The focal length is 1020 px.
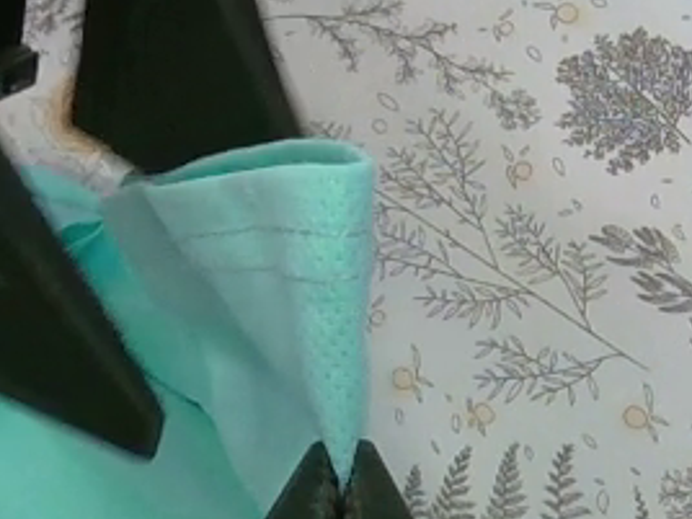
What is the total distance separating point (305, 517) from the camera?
0.11m

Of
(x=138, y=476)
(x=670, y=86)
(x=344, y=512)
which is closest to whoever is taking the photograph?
(x=344, y=512)

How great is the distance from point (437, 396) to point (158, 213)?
0.24 m

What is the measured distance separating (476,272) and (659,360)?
0.253 feet

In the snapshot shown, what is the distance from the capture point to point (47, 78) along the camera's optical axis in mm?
462

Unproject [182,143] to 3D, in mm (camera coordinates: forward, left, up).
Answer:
(225, 36, 25)

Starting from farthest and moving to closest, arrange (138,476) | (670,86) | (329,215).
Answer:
1. (670,86)
2. (138,476)
3. (329,215)

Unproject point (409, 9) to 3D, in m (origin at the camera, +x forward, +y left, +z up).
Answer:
(0.442, -0.027, 0.106)

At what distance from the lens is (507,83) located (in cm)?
42.3

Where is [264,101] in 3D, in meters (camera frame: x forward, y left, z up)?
(0.211, 0.017, 0.032)

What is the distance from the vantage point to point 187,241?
16.6 centimetres

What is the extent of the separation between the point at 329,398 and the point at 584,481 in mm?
241

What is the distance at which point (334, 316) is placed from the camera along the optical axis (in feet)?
0.51

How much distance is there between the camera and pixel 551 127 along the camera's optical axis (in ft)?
1.36

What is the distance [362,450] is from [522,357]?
0.26 meters

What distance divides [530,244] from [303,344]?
0.26 meters

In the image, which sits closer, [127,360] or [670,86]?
[127,360]

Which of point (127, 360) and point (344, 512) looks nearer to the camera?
point (344, 512)

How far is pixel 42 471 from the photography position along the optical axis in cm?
38.5

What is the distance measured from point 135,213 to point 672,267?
266 mm

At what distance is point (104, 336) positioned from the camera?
160mm

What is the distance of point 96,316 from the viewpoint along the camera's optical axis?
160 millimetres
